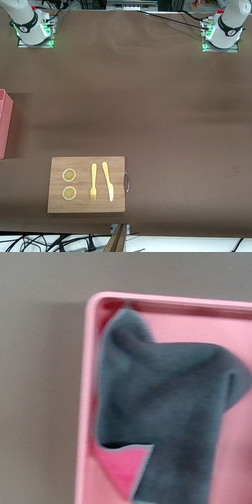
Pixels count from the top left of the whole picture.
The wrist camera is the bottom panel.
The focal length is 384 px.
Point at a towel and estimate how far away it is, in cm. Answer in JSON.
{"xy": [168, 421], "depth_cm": 42.3}
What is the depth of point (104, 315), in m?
0.398
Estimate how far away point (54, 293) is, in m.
0.403
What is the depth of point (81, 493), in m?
0.365
